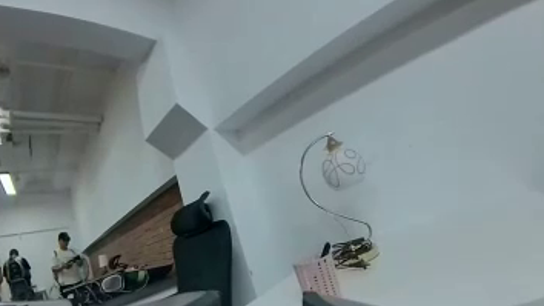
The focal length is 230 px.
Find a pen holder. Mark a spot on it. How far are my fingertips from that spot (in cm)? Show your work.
Where the fingertips would meet: pixel (246, 289), depth ≈ 10.7 cm
Pen holder: pixel (317, 272), depth ≈ 44.0 cm
Ahead = object depth - fingertip depth = 44.0 - 10.7 = 33.3 cm
Right of the fingertips ≈ 12.0 cm
Down from the fingertips ≈ 13.3 cm
Straight-line distance = √(ahead² + right² + down²) = √(33.3² + 12.0² + 13.3²) = 37.8 cm
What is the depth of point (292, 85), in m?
1.00
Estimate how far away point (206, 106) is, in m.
1.20
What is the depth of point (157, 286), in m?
1.35
